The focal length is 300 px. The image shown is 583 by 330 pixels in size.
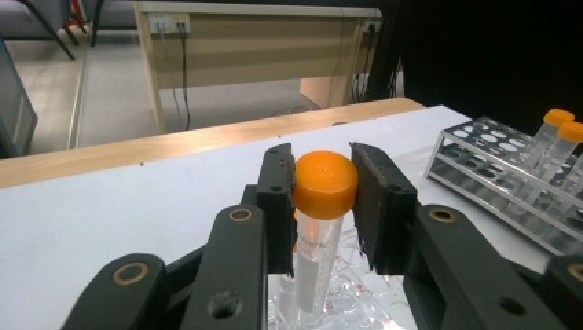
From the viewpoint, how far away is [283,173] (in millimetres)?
90

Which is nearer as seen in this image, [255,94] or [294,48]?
[294,48]

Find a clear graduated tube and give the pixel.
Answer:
(316, 233)

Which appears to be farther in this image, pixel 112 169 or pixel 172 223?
pixel 112 169

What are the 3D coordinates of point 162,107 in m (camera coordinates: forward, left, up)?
(1.604, 0.691, 0.309)

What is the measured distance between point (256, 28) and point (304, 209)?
1567 millimetres

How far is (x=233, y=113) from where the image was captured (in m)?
2.11

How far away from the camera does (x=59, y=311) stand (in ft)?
0.73

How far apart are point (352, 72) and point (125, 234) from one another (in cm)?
175.7

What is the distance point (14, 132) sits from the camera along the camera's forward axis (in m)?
1.26

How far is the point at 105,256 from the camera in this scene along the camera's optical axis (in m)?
0.26

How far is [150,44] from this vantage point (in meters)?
1.33

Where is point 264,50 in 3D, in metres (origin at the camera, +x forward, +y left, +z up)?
(1.565, 0.140, 0.604)

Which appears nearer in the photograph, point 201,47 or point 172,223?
point 172,223

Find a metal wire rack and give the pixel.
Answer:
(495, 171)

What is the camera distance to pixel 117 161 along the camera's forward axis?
0.41 metres

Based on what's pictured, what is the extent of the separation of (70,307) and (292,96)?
2354mm

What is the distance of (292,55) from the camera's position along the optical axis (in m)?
1.64

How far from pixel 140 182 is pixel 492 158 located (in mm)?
402
